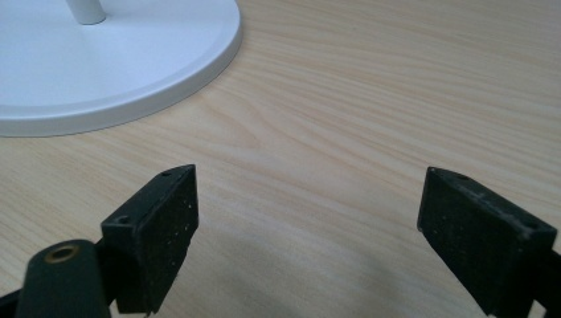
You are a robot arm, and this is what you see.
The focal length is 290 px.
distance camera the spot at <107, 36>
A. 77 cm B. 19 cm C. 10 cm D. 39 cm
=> B.
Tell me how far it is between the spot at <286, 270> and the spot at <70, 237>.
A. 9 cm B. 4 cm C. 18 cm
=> A.
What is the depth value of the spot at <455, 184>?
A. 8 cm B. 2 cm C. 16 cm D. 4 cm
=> A.
